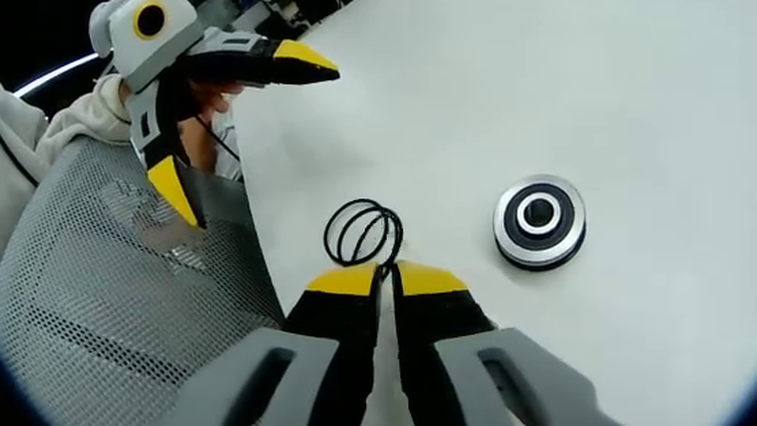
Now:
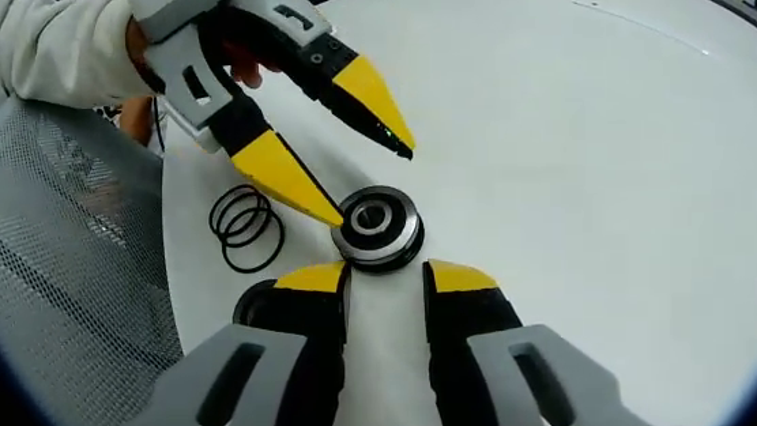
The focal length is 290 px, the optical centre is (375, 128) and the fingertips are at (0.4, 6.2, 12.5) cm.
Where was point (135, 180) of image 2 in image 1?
[215, 210]
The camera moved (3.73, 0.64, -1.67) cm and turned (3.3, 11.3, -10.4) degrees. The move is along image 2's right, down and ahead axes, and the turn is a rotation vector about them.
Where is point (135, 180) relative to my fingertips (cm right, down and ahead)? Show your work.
Match in image 1: (215, 210)
Lens distortion: too large to triangulate
Depth: about 20.9 cm
Right of the camera: about -23.7 cm
Down from the camera: about 5.1 cm
Offset = (right, down, depth) - fingertips = (-23.7, 5.1, 20.9) - (0.4, 6.2, 12.5) = (-24.1, -1.1, 8.4) cm
Between the fingers? no
